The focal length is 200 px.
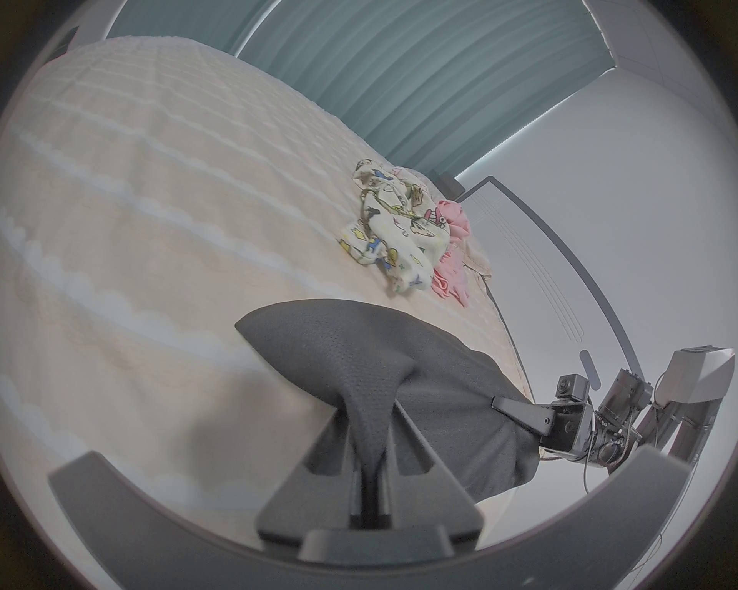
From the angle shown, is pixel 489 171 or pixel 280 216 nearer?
pixel 280 216

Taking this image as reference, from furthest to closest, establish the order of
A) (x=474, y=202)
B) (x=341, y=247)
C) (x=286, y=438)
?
(x=474, y=202) → (x=341, y=247) → (x=286, y=438)

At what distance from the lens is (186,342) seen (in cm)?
8.2

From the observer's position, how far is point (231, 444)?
0.239ft

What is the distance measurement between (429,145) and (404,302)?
1.548 meters

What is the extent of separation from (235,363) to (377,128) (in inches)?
61.81

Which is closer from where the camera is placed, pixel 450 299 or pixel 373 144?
pixel 450 299

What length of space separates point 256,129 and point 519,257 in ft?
3.577

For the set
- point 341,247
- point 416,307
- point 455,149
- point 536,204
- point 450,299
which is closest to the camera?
point 341,247

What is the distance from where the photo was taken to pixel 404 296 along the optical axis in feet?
0.904

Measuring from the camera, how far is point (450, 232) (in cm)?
37.0

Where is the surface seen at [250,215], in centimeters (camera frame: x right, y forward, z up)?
(-10.4, 15.3, 7.1)

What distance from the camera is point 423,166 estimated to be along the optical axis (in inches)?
55.04

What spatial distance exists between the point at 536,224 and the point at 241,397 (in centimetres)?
123.5

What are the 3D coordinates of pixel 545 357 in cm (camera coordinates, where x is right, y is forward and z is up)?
(68.9, 59.6, -24.3)

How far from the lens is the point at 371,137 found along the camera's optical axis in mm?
1167

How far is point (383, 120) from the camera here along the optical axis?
3.527 feet

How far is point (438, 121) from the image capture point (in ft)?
3.526

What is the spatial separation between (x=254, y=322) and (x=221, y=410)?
0.052 meters

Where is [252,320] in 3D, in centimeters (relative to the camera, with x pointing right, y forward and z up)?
(-6.9, 10.8, -1.5)

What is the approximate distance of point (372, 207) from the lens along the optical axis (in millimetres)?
291

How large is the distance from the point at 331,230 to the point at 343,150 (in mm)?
412

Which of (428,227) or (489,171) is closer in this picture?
(428,227)
